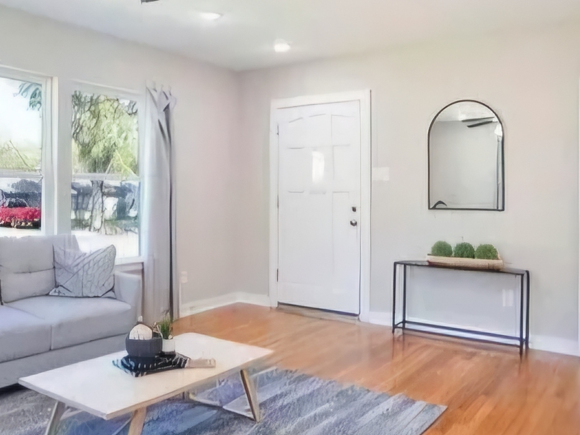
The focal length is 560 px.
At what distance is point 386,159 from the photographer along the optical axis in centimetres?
511

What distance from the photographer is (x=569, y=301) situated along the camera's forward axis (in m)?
4.41

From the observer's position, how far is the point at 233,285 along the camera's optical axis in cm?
595

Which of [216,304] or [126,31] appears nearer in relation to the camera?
[126,31]

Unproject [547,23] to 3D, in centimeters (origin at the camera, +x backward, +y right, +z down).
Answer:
(-437, 193, -148)

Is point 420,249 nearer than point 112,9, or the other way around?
point 112,9

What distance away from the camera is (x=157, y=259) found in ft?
15.7

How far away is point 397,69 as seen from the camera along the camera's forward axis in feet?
16.4

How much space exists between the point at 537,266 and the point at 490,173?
0.79 meters

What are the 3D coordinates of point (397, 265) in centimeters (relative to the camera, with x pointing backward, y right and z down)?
(-507, 93, 41)

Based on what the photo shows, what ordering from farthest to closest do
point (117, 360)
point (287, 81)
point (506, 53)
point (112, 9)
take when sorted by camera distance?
point (287, 81)
point (506, 53)
point (112, 9)
point (117, 360)

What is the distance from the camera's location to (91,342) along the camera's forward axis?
11.4 ft

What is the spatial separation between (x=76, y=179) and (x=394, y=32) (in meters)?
2.85

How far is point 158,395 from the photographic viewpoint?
7.40ft

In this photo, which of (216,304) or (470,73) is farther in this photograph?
(216,304)

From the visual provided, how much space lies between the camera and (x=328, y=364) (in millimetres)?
3914

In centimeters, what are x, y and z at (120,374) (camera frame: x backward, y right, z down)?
(-246, -76, 70)

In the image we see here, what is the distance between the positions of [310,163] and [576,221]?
90.2 inches

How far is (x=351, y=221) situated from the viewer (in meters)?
5.30

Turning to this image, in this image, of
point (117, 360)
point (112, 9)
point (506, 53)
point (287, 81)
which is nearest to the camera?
point (117, 360)

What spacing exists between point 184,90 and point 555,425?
395cm

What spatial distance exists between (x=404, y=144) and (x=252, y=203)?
1730 mm

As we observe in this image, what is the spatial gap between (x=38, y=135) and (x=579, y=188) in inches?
160
